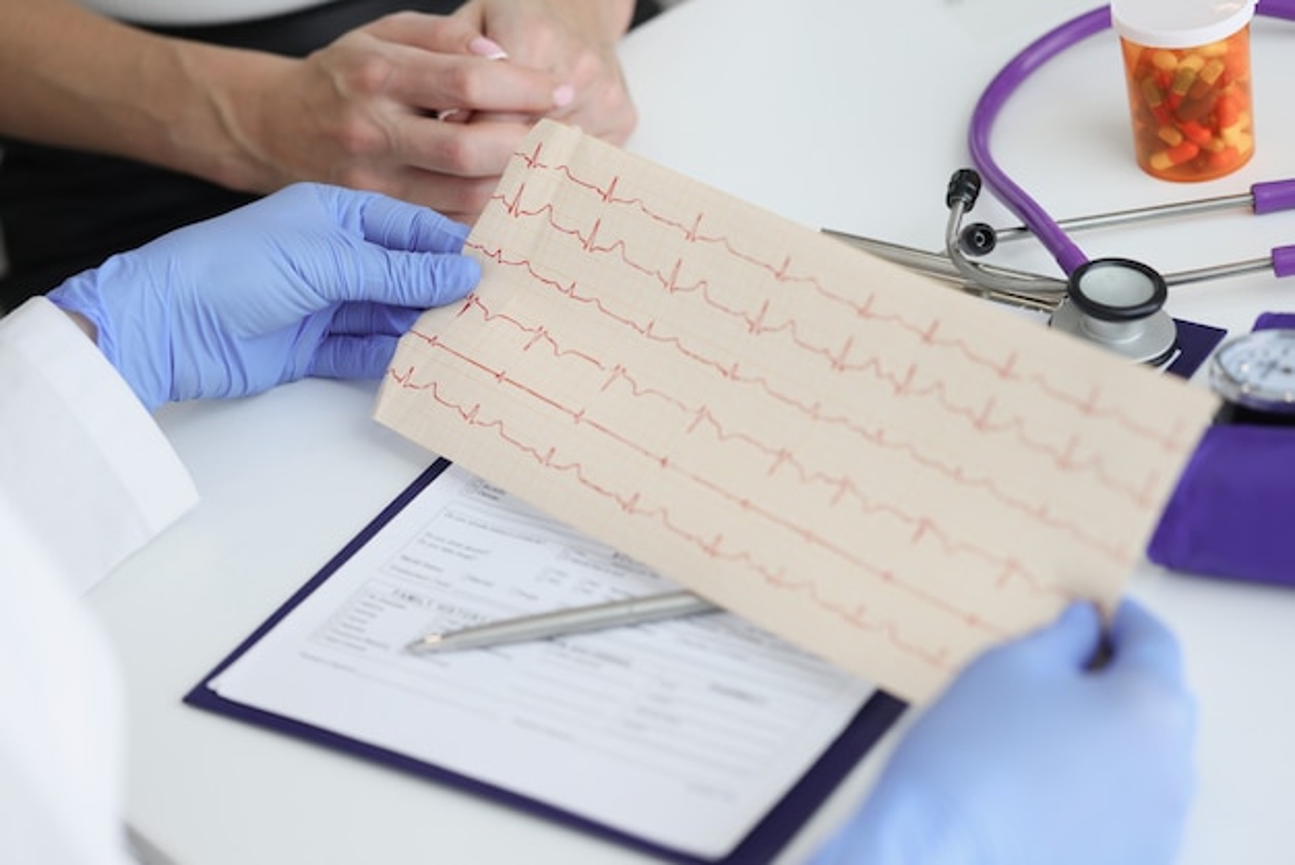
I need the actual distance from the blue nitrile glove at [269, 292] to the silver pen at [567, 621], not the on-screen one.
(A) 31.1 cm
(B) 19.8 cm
(B) 19.8 cm
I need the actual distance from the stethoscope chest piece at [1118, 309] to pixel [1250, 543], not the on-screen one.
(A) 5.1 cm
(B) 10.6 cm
(B) 10.6 cm
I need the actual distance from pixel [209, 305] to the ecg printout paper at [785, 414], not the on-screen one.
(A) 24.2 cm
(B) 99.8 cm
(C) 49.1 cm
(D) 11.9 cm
(A) 24.2 cm
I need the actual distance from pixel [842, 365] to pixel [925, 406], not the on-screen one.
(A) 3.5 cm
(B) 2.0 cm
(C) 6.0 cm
(A) 3.5 cm
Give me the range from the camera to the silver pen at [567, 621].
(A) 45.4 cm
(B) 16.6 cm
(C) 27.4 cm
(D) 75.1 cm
(D) 75.1 cm
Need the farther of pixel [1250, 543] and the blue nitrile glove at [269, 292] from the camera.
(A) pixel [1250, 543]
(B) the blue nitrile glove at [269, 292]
(B) the blue nitrile glove at [269, 292]
